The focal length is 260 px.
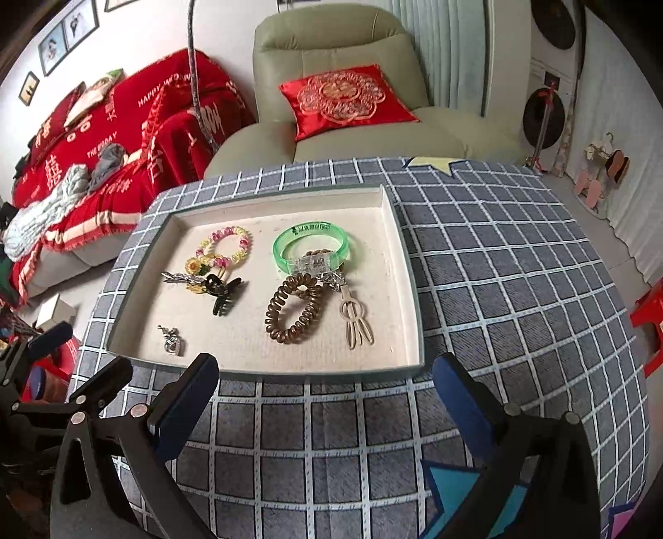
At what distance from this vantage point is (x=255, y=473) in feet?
0.481

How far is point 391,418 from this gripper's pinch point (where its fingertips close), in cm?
8.6

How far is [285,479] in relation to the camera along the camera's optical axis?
0.143m

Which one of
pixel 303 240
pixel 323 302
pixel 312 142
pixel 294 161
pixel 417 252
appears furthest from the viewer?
pixel 312 142

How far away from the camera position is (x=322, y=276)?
8.86 inches

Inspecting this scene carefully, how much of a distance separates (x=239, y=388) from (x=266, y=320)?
6.3cm

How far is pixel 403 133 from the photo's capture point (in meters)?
0.631

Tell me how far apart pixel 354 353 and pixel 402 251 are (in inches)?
3.84

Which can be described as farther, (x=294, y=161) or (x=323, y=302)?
(x=294, y=161)

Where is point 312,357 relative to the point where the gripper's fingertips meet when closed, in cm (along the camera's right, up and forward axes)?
(-1.1, -2.3, 6.9)

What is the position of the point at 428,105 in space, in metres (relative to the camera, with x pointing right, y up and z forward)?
(0.486, 0.833, 0.910)

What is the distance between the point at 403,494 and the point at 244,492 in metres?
0.116

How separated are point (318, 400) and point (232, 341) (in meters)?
0.092

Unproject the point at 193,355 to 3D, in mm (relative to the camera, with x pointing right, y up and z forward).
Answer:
(-121, -67, 208)

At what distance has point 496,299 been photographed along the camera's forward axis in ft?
0.682

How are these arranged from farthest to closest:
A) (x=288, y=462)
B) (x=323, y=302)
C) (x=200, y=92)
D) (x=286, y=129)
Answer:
1. (x=200, y=92)
2. (x=286, y=129)
3. (x=323, y=302)
4. (x=288, y=462)

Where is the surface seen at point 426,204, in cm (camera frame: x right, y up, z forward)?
(13.1, 10.2, 29.9)

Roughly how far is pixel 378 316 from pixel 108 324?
0.337m

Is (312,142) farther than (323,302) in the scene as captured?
Yes

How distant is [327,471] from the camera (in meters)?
0.145

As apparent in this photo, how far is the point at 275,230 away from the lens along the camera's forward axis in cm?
29.3

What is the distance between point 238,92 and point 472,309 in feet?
5.207

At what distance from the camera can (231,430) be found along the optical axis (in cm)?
16.8

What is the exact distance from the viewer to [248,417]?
17.4 centimetres

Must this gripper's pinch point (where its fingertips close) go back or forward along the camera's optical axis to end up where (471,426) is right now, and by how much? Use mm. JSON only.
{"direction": "back", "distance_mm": 62}

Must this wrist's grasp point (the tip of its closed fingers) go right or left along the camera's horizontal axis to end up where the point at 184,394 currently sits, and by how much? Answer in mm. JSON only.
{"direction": "left", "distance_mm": 51}

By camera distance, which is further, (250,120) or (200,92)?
(250,120)
